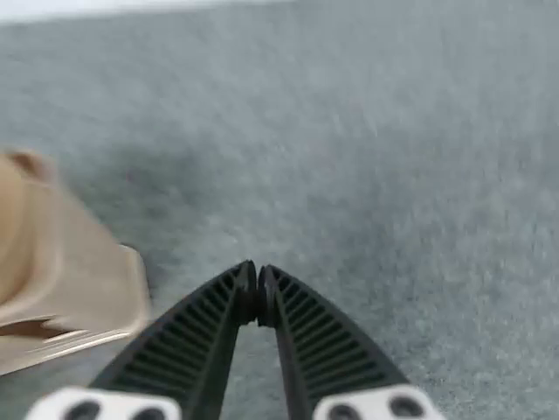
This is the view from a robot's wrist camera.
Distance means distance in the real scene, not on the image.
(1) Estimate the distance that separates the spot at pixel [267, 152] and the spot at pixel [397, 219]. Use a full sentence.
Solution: Measured point to point, the spot at pixel [267, 152] and the spot at pixel [397, 219] are 12.3 centimeters apart.
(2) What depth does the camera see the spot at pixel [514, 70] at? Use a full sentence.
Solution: The z-distance from the camera to the spot at pixel [514, 70] is 37.3 centimeters.
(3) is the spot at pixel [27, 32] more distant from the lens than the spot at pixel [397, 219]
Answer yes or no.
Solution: yes
